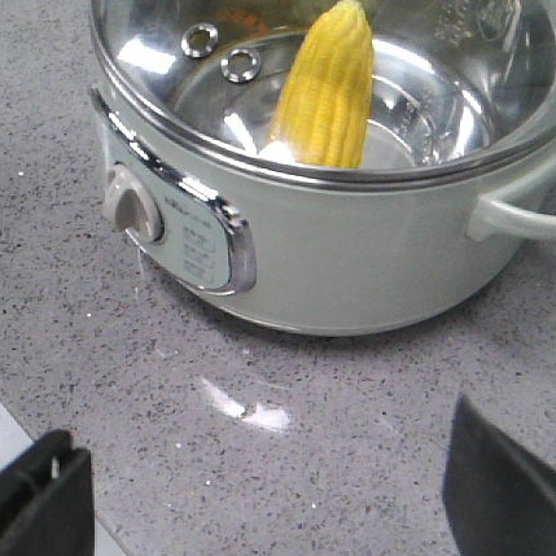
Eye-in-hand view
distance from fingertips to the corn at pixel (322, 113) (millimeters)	239
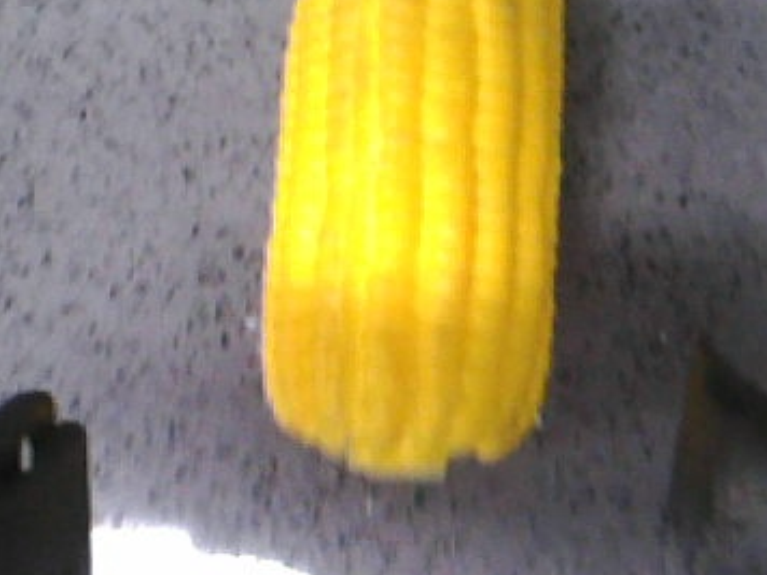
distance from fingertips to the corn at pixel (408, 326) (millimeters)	55
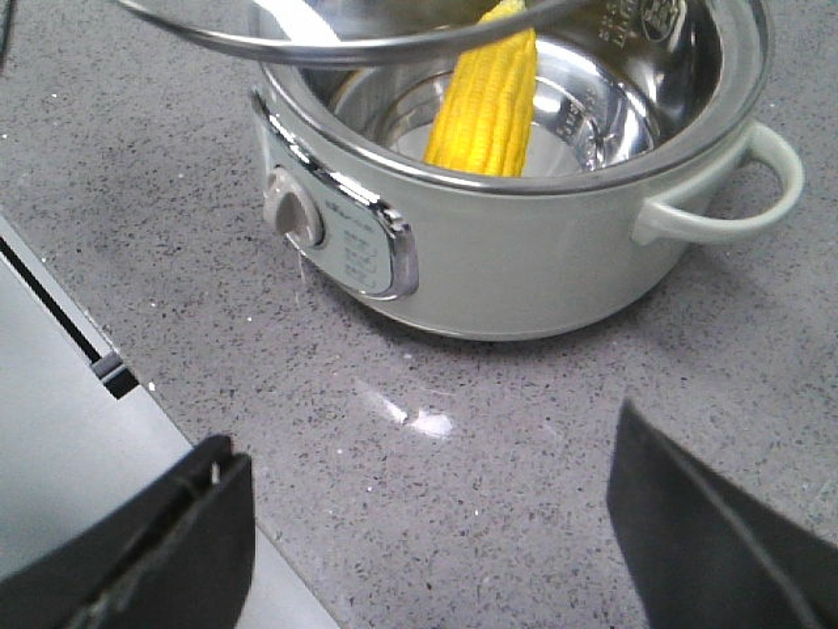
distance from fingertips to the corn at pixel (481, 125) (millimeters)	231
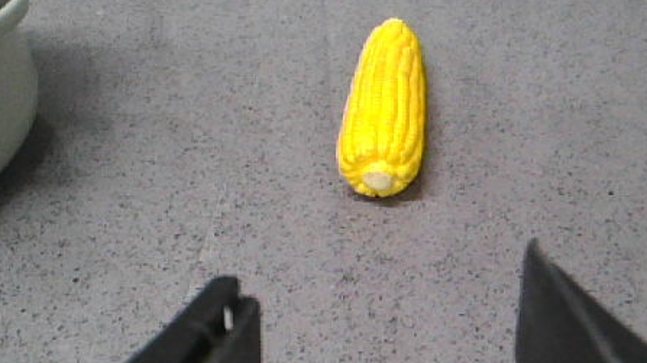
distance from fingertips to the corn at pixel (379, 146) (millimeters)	290
